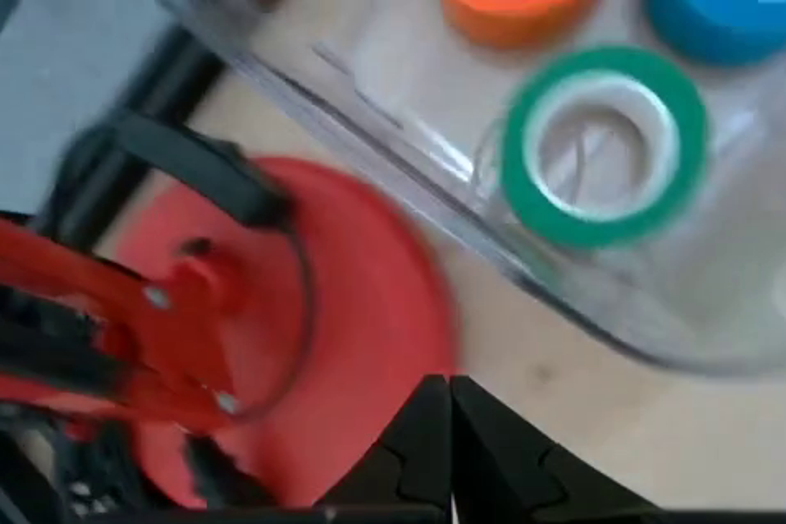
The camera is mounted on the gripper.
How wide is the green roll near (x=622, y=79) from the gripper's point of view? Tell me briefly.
0.058 m, roughly.
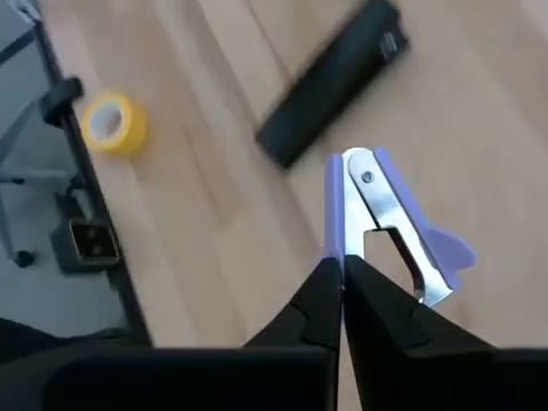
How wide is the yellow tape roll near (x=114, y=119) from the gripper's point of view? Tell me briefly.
0.065 m, roughly.
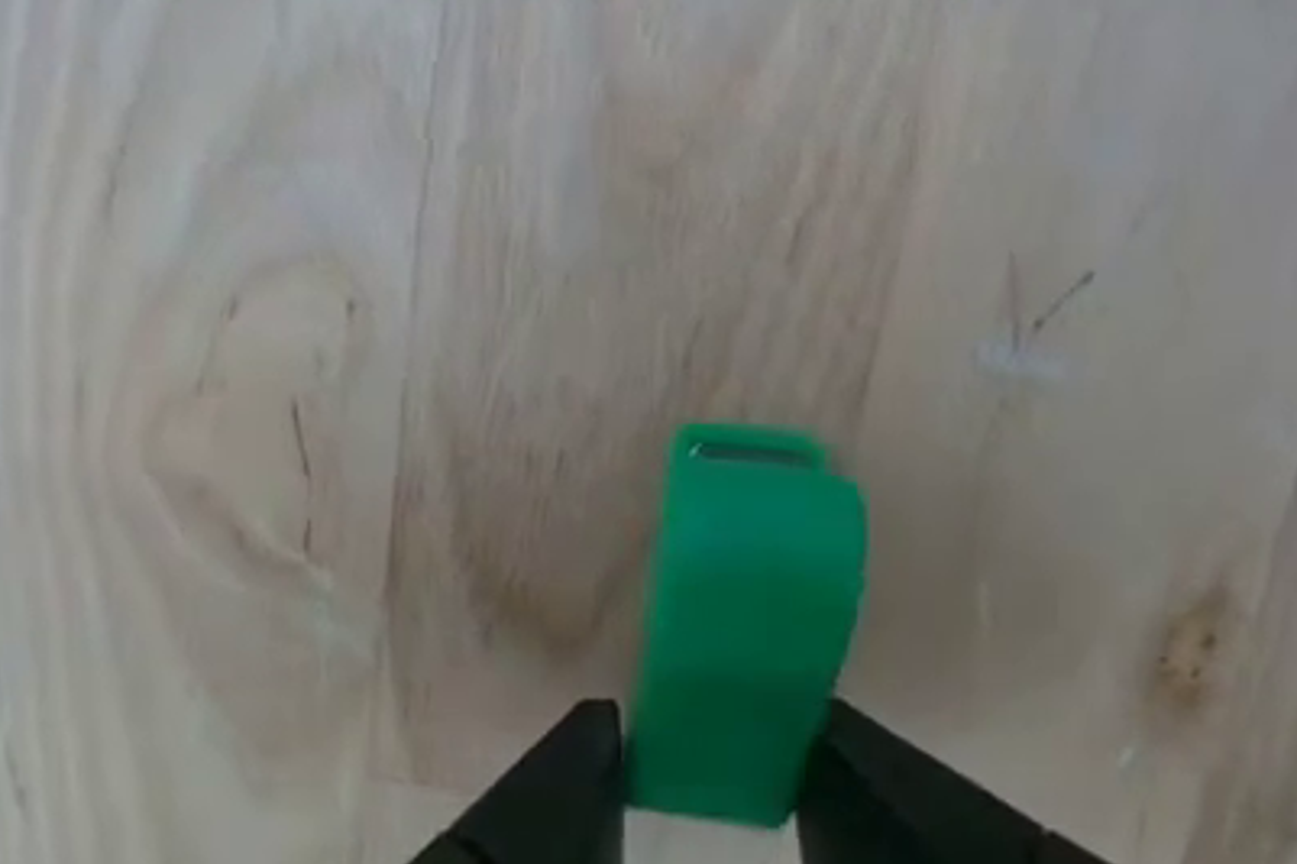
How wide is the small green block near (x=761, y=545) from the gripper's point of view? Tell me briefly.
0.018 m, roughly.
